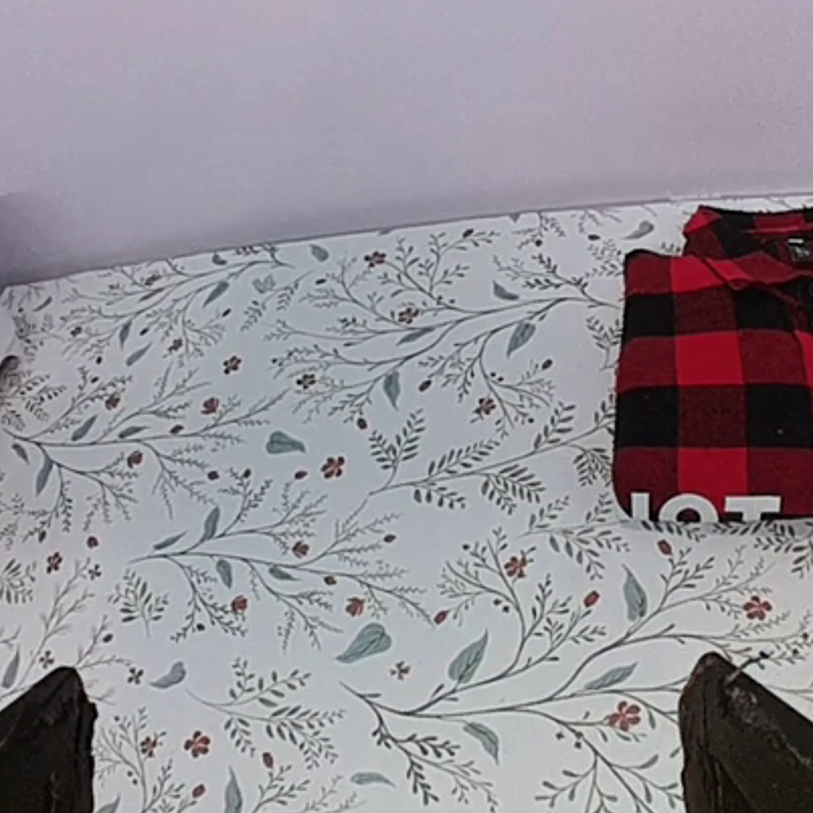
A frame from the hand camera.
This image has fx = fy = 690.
* **range to the red-and-black buffalo-check long sleeve shirt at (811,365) from gripper tips:** 0.345 meters
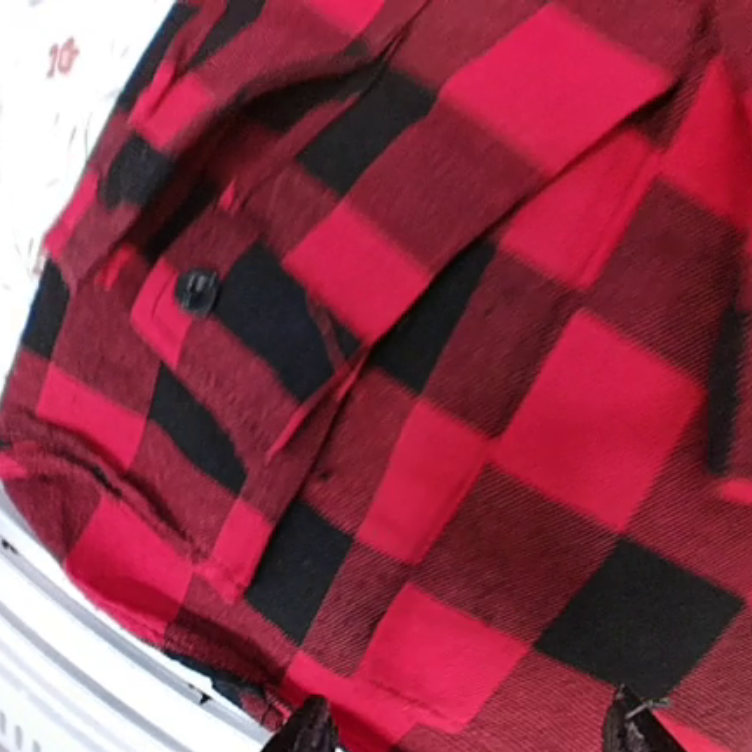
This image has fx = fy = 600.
* **range to the red-and-black buffalo-check long sleeve shirt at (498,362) from gripper tips:** 0.077 meters
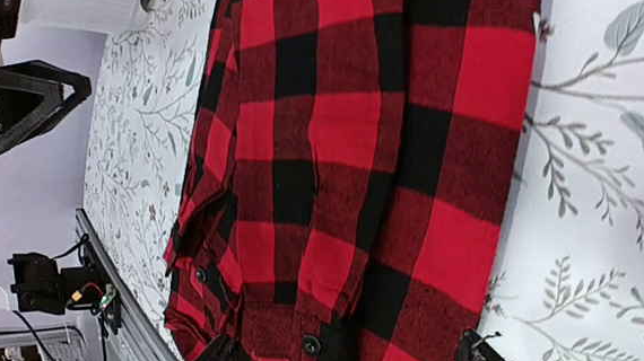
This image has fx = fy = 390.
* **range to the dark button at (311,343) from gripper tips:** 0.113 meters
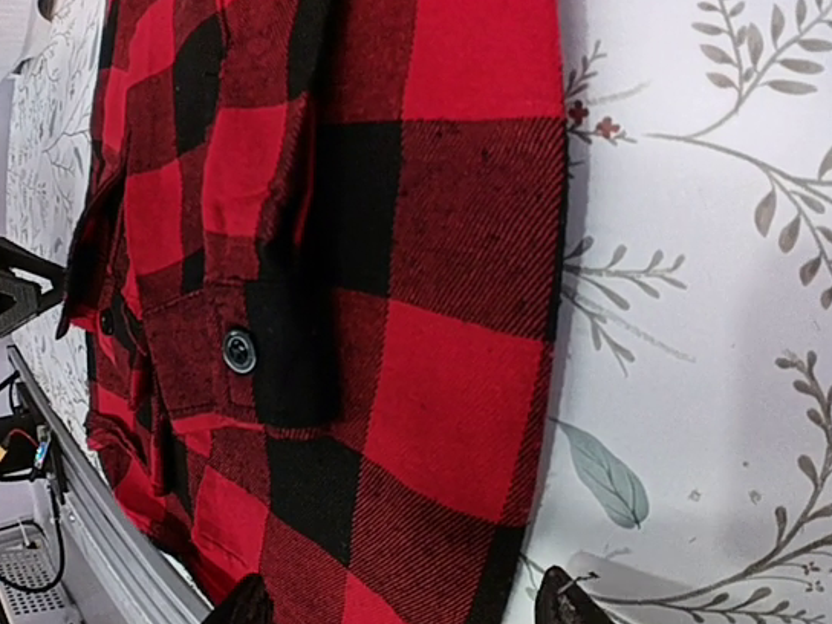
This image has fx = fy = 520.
* **range to the dark button at (237,346) from gripper tips:** 0.075 meters
